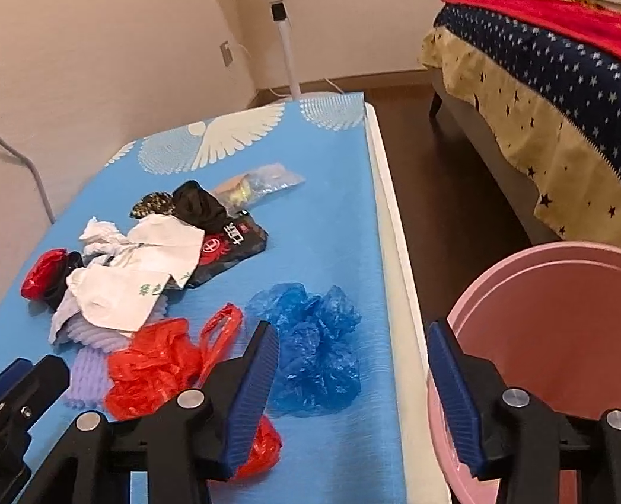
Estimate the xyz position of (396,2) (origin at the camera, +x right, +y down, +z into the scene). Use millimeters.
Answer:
(326, -1030, 1217)

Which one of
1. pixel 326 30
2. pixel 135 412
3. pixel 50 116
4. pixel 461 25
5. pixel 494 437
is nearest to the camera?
pixel 494 437

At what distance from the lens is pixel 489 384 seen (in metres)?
0.078

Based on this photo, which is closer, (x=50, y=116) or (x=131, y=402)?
(x=131, y=402)

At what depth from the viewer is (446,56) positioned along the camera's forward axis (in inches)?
29.45

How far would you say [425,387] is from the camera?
7.81 inches

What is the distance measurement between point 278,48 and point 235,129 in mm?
1083

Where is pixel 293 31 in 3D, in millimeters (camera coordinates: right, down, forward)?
(-95, -917, 1326)

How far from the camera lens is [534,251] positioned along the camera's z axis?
0.247 m

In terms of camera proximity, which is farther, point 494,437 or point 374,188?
point 374,188

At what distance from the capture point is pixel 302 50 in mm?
1386

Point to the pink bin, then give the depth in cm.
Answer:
(620,327), 23.3 cm

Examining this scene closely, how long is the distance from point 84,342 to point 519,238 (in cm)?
83.2

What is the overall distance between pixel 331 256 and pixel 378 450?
0.519 ft

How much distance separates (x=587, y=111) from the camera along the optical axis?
29.2cm

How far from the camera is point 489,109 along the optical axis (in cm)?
60.5

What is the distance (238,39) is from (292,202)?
128.6cm

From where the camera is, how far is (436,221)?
33.03 inches
